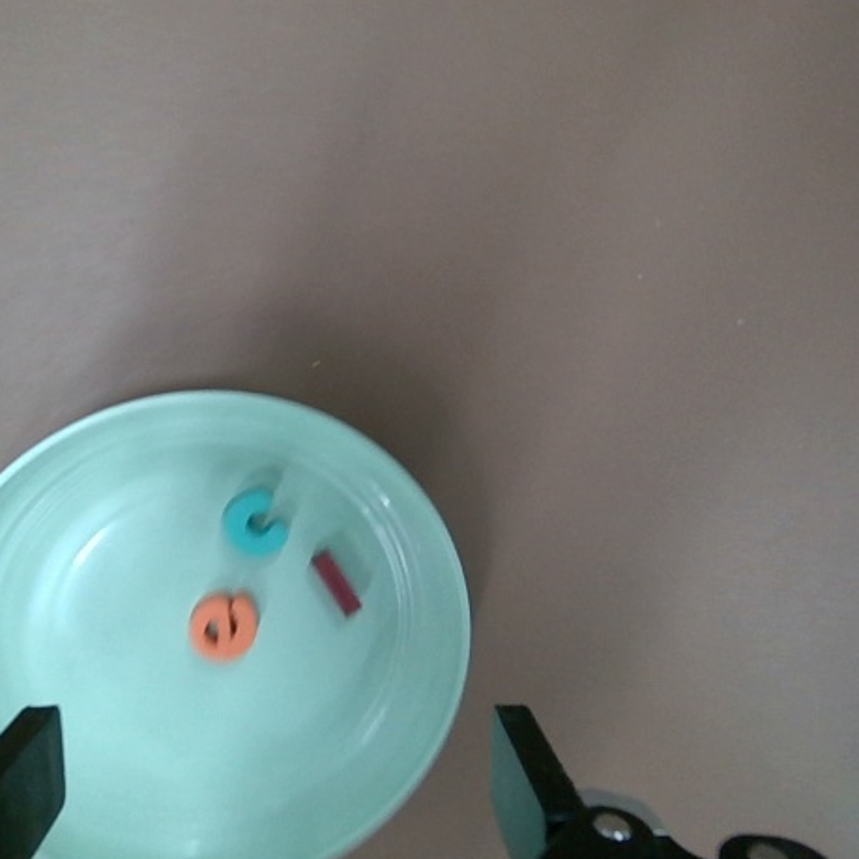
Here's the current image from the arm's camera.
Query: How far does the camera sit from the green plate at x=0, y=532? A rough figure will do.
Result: ~25 cm
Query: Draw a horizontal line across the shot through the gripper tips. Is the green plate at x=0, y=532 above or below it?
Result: above
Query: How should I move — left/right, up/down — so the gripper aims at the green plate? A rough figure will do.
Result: 10 cm left, 2 cm up
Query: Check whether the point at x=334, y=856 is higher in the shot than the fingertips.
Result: no
